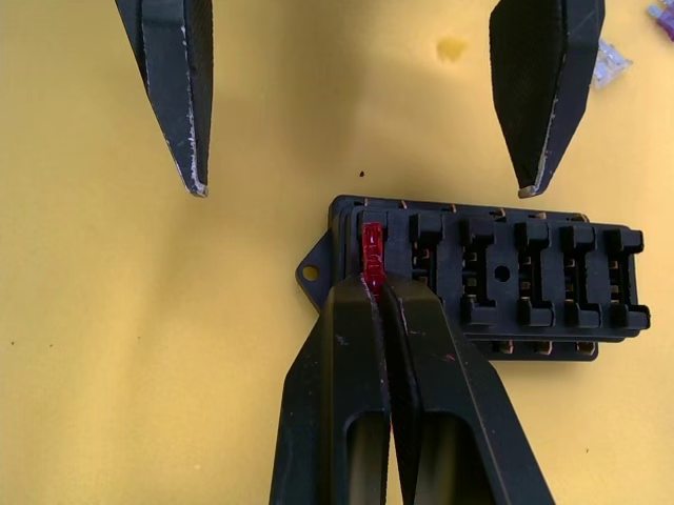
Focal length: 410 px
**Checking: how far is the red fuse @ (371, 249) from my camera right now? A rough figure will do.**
Approximately 11 centimeters.

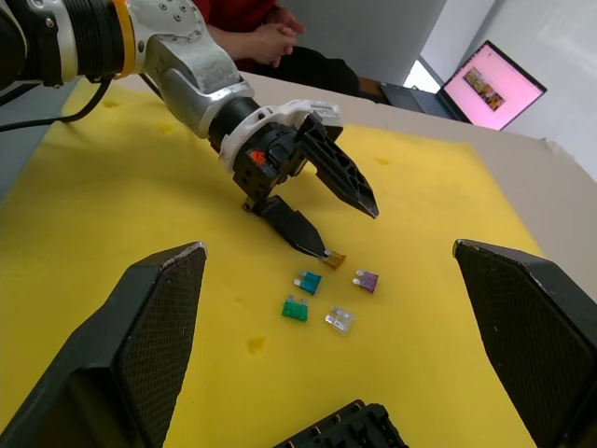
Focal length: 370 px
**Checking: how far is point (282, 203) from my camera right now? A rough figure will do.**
Approximately 32 centimeters.

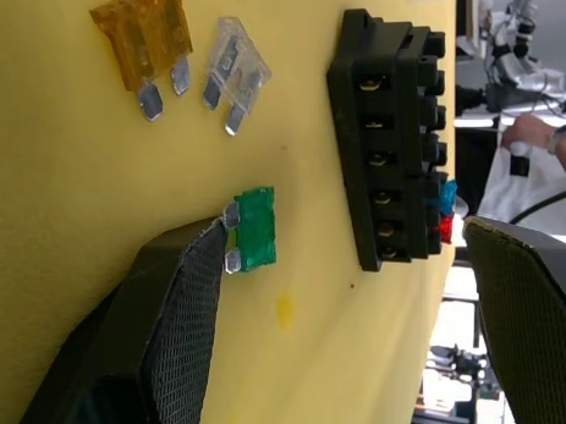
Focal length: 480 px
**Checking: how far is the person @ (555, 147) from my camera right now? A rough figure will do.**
Approximately 91 centimeters.

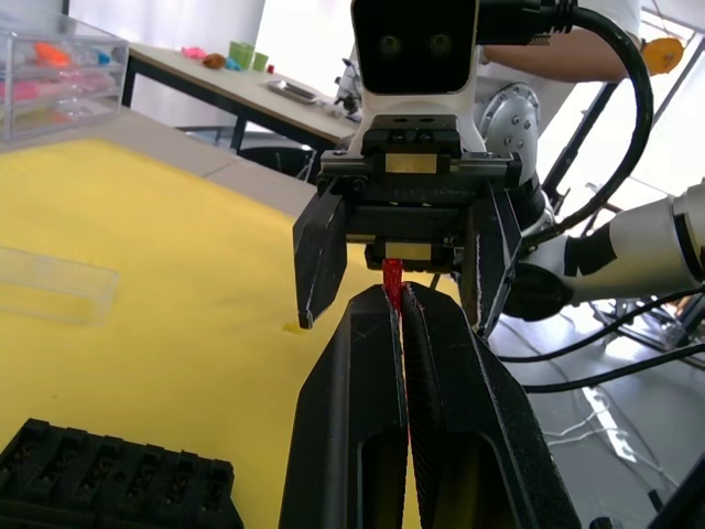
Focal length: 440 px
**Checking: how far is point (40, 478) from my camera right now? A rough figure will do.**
Approximately 16 centimeters.

